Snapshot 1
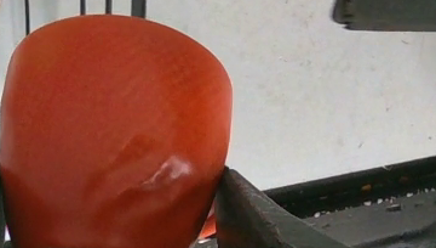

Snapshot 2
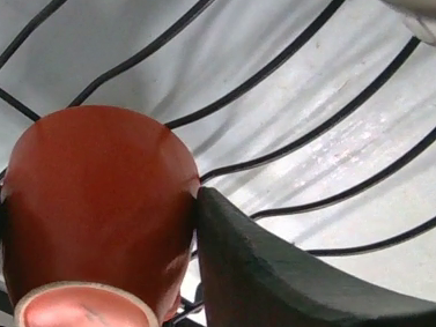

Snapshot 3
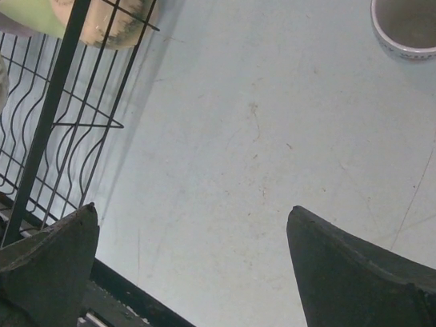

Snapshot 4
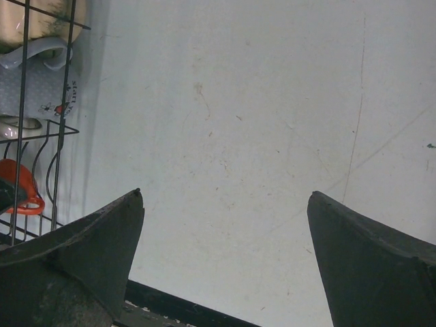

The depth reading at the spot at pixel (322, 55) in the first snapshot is 44.3 cm.
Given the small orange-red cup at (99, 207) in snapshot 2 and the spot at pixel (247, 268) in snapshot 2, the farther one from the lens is the small orange-red cup at (99, 207) in snapshot 2.
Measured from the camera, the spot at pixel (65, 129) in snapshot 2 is 12.7 cm away.
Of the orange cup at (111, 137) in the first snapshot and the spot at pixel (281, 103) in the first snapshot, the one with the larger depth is the spot at pixel (281, 103) in the first snapshot.
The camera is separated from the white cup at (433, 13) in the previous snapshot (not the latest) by 29.4 cm.
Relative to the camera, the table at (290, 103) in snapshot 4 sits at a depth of 29.7 cm.
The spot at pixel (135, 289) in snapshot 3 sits 44.7 cm from the camera.
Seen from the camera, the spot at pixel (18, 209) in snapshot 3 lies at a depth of 31.4 cm.
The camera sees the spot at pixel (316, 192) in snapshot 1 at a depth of 49.6 cm.
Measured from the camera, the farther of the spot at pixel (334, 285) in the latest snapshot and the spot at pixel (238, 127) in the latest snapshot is the spot at pixel (238, 127) in the latest snapshot.
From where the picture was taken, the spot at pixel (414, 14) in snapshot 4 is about 25.1 cm away.
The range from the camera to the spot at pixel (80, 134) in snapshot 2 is 12.6 cm.
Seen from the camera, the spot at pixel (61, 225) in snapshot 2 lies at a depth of 11.4 cm.
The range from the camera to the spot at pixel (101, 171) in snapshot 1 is 10.9 cm.
